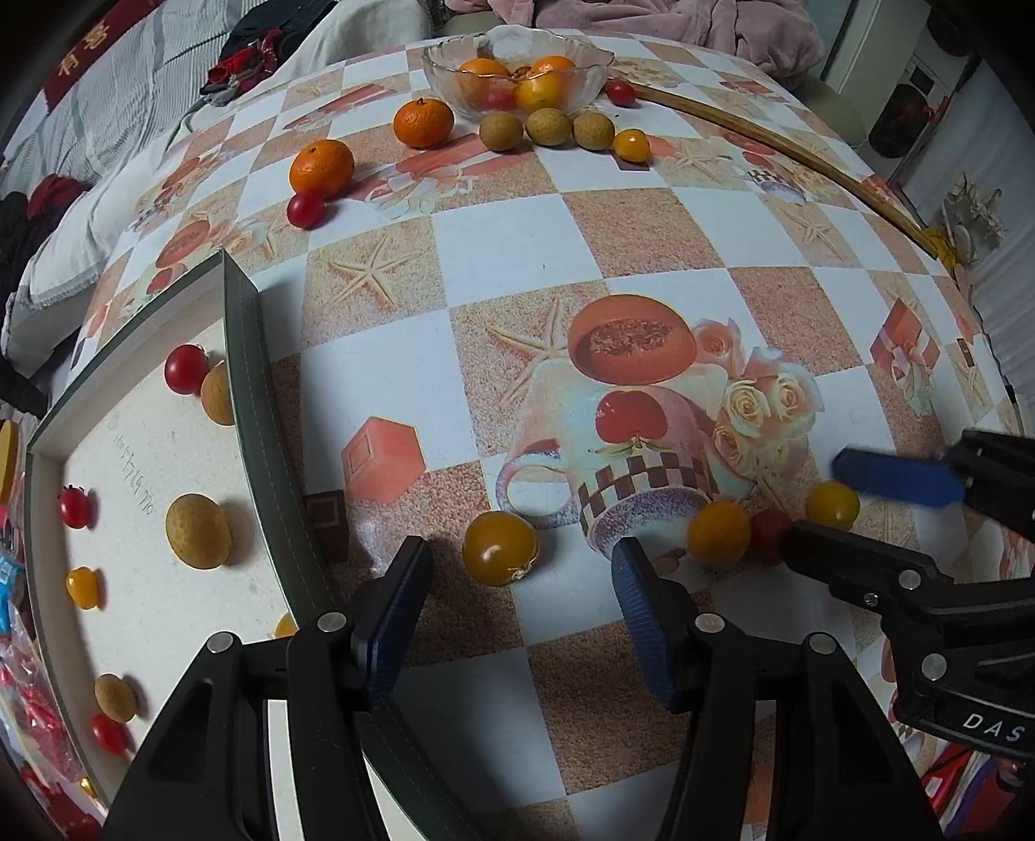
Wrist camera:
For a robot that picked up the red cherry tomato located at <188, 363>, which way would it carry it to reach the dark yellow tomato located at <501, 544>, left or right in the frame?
Right.
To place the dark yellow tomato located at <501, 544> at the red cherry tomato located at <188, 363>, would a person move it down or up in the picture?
Up.
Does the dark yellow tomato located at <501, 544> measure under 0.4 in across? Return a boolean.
False
